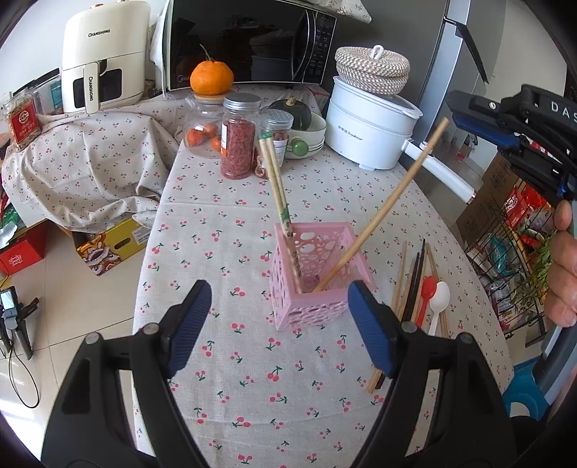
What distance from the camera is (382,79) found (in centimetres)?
33.0

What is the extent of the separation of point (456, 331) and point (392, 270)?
157 millimetres

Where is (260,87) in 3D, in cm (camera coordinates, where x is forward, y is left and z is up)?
(53.4, 5.2, 39.0)

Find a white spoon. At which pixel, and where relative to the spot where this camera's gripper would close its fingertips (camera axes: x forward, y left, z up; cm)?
(439,298), offset (13.1, -24.8, -7.7)

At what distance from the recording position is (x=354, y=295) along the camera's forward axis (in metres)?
0.104

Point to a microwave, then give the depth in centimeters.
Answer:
(249,39), 37.6 centimeters

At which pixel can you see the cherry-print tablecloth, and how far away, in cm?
[252,377], 18.6 cm

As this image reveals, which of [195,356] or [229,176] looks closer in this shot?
[195,356]

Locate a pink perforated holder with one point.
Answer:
(317, 273)

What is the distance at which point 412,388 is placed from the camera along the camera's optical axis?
4.3 cm

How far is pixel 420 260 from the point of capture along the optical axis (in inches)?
12.76

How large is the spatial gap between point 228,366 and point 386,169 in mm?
522

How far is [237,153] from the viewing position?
0.346 meters

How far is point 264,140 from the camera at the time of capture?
165 mm

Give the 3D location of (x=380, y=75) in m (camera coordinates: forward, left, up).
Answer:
(0.326, -0.199, 0.295)

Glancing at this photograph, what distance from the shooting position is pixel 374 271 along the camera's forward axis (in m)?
0.301

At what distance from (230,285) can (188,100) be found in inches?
16.66

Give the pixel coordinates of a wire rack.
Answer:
(511,252)

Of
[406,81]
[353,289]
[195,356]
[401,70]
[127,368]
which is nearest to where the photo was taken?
[127,368]

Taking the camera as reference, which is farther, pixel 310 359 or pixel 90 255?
pixel 90 255

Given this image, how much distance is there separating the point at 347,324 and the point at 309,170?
309mm

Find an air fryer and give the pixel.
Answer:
(105,54)

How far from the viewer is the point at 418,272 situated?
1.005ft
